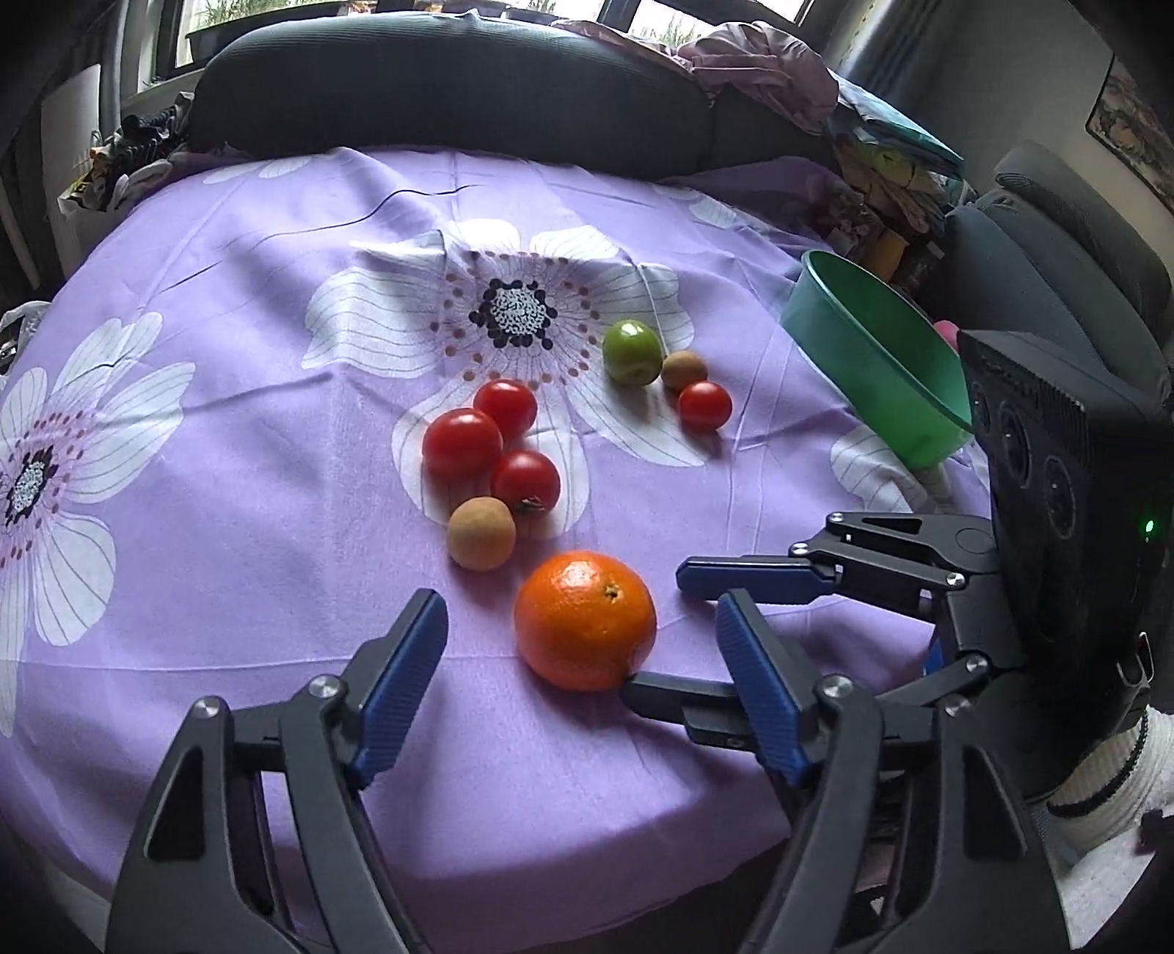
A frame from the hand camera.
Prompt: Left or right: in which direction does the green bowl located at (874, 366) need to move to be horizontally centred, with the camera kept still?
Response: left

Prompt: Answer farther or closer: relative to the camera, which way must the orange located at (585, 621) move to reach the green bowl located at (874, 366)?
Response: farther

Prompt: which direction does the brown fruit located at (481, 531) need to be dragged to reach the lone tomato located at (705, 406), right or left?
Response: right

